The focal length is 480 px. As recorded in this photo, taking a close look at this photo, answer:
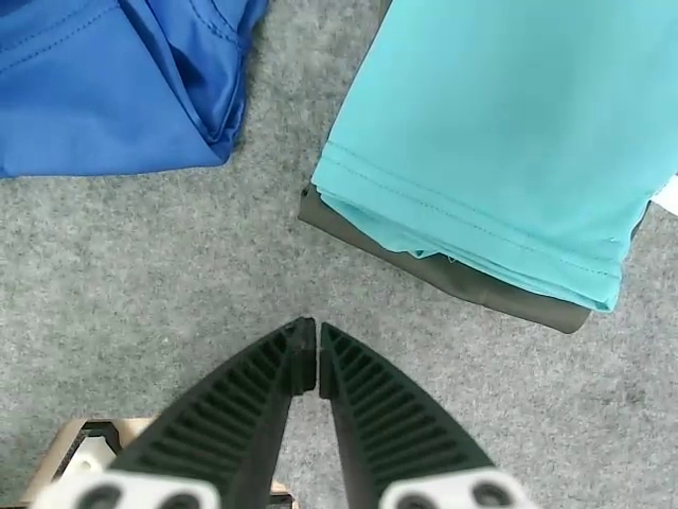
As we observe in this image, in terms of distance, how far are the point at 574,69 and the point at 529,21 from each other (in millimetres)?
26

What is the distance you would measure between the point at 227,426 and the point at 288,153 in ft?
0.56

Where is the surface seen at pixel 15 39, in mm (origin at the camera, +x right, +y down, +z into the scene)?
(-137, -89, 195)

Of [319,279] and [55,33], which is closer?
[55,33]

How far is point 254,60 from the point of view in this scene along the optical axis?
0.23m

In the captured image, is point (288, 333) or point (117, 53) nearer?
point (288, 333)

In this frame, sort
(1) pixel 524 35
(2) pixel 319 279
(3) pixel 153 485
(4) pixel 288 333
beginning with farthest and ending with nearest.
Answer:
(2) pixel 319 279 → (1) pixel 524 35 → (4) pixel 288 333 → (3) pixel 153 485

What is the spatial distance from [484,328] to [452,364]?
0.03m

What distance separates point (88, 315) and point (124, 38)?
13.5 cm

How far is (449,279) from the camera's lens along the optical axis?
23.9 centimetres

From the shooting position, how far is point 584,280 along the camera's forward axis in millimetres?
208

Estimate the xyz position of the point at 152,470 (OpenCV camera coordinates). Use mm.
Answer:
(-33, 36, 80)

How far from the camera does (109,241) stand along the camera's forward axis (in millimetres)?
239

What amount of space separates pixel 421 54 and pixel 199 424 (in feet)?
0.52

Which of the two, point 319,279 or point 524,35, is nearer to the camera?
point 524,35

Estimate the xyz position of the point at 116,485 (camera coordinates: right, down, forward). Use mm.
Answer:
(-36, 35, 73)

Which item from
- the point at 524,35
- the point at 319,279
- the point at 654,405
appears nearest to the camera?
the point at 524,35

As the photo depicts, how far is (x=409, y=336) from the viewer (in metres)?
0.27

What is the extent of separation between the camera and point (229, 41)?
0.21 m

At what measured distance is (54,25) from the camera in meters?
0.20

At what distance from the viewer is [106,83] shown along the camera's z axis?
0.20 metres

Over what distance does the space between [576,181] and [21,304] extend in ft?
0.88

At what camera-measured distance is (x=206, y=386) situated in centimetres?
10.2
